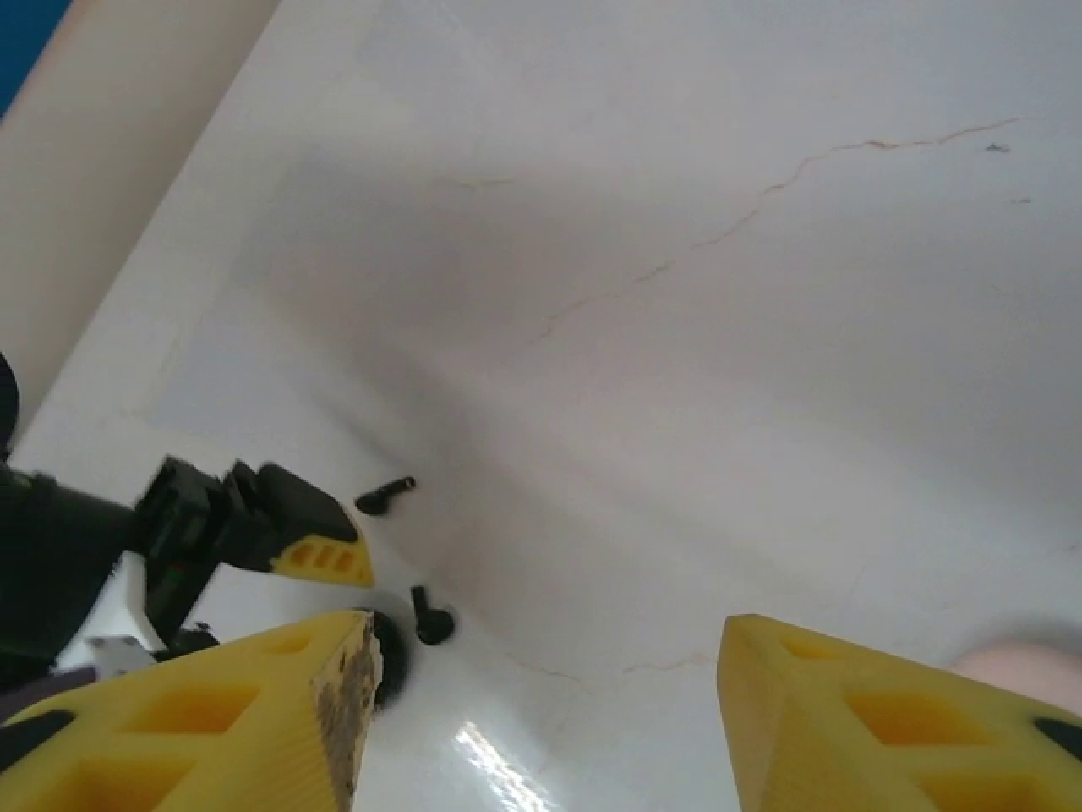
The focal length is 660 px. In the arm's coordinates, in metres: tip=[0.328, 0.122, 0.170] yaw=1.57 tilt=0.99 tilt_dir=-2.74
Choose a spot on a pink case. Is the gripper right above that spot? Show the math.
Pink case: pixel (1013, 663)
Where the gripper would land: (794, 674)
Gap right in the picture ~ 0.060 m
Gap up in the picture ~ 0.002 m
Picture right, in the arm's axes = (cos(yaw), sin(yaw)) = (cos(1.57), sin(1.57)) = (0.001, 1.000)
Picture up, in the arm's axes = (-sin(yaw), cos(yaw)) = (-1.000, 0.001)
Move = gap right * picture right + gap up * picture up = 0.060 * (0.001, 1.000) + 0.002 * (-1.000, 0.001) = (-0.002, 0.060) m
Target = tip + move = (0.328, 0.122) + (-0.002, 0.060) = (0.326, 0.182) m
Distance to move = sqrt((-0.002)**2 + 0.060**2) = 0.060 m
Lined up (within 0.02 m)? 0.060 >= 0.02, so no
